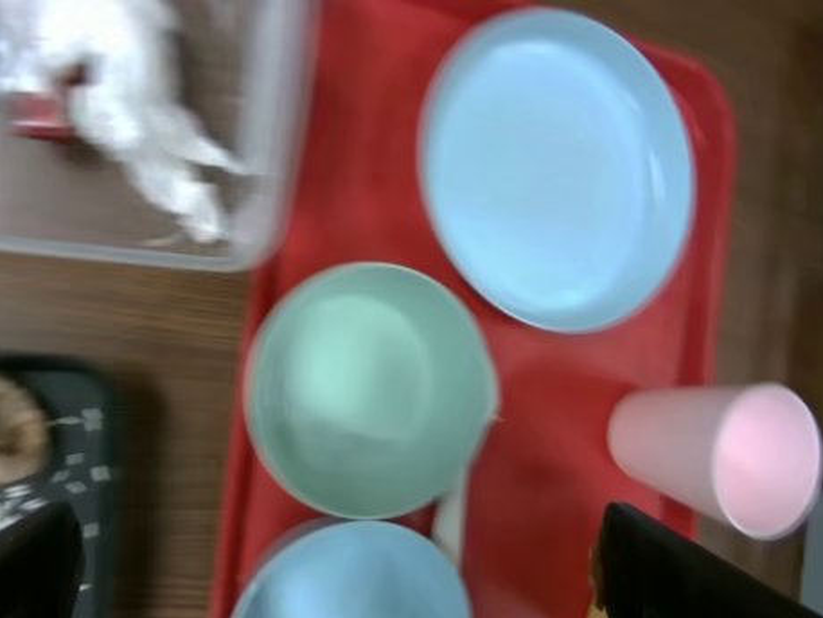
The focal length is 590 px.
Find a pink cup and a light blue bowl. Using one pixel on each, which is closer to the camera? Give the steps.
Pink cup: pixel (721, 442), depth: about 28.3 cm
Light blue bowl: pixel (356, 586), depth: about 31.4 cm
Depths: 28.3 < 31.4
Answer: pink cup
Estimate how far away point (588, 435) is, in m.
0.36
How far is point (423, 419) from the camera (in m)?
0.32
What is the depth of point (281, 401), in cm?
30.3
